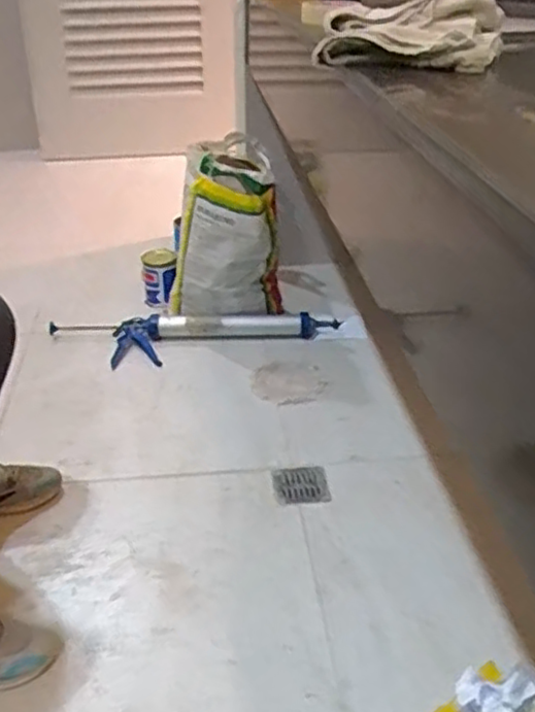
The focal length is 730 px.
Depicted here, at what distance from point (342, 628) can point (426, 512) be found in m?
0.292

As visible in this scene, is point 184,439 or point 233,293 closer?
point 184,439

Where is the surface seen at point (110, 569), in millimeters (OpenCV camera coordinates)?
(-267, 363, 1244)

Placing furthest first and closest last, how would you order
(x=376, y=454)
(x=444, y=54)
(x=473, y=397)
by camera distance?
1. (x=473, y=397)
2. (x=376, y=454)
3. (x=444, y=54)

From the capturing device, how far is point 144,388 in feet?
5.767

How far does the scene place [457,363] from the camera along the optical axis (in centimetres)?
188.1

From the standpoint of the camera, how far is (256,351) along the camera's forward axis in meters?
1.880

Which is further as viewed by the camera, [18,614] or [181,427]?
[181,427]

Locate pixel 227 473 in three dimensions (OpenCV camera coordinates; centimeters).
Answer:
(-8.1, 23.5, 146.5)

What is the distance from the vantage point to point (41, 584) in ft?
3.946

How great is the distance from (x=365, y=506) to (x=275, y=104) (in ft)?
5.041

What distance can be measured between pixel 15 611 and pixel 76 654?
5.11 inches

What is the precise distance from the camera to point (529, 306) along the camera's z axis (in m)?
1.764

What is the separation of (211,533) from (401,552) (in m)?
0.332

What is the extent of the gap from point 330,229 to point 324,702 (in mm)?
1489

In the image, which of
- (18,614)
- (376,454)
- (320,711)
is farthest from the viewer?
(376,454)

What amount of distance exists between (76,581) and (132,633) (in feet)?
0.504

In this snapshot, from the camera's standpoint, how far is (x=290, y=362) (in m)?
1.829

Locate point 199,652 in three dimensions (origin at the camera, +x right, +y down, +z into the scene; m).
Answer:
(-0.103, 0.444, 1.103)

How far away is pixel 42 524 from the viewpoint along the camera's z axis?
1.334 m

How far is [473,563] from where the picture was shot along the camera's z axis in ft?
3.882

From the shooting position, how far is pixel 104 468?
1470mm

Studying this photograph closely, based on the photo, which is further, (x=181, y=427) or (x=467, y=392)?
(x=467, y=392)
